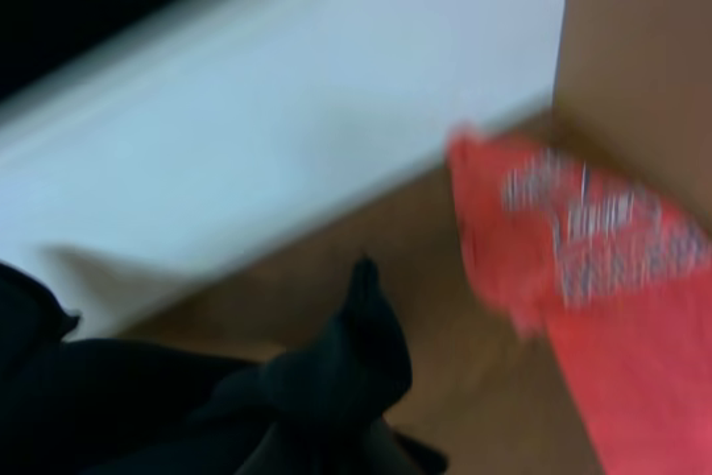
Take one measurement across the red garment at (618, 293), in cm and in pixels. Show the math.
Actual span ≈ 23.7 cm
Endpoints: (552, 342), (702, 233)
Apparent span = √((702 − 552)² + (342 − 233)²) = 185 px
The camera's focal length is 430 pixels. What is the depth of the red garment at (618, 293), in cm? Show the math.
Distance = focal length × actual span ÷ apparent span = 430 × 23.7 ÷ 185 = 55.1 cm
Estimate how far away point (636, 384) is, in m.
0.48
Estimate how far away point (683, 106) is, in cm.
50.4
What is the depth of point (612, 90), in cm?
58.7
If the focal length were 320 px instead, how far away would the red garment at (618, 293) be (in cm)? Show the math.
Distance = focal length × actual span ÷ apparent span = 320 × 23.7 ÷ 185 = 41.0 cm
